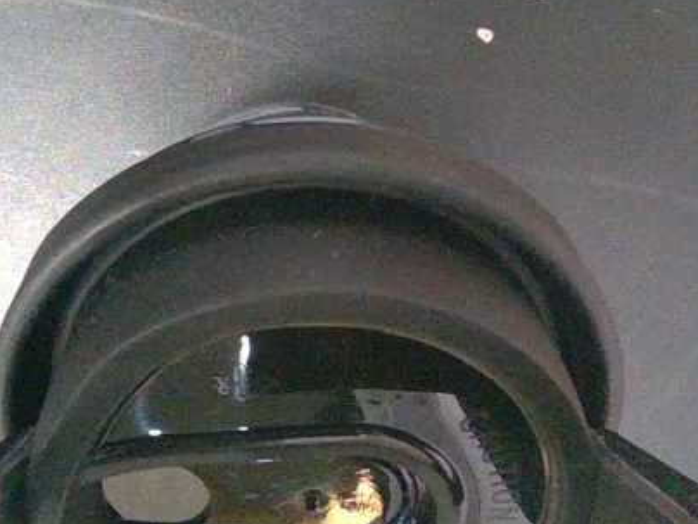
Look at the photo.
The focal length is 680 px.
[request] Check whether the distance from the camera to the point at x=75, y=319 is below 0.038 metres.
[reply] no
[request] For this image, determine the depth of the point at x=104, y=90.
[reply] 0.175 metres
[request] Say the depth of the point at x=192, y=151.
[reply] 0.085 metres
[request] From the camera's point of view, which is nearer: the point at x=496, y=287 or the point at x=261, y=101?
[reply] the point at x=496, y=287
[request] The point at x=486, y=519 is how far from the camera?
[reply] 0.089 metres
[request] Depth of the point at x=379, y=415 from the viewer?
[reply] 0.083 metres
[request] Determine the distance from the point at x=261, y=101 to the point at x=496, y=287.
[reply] 0.115 metres
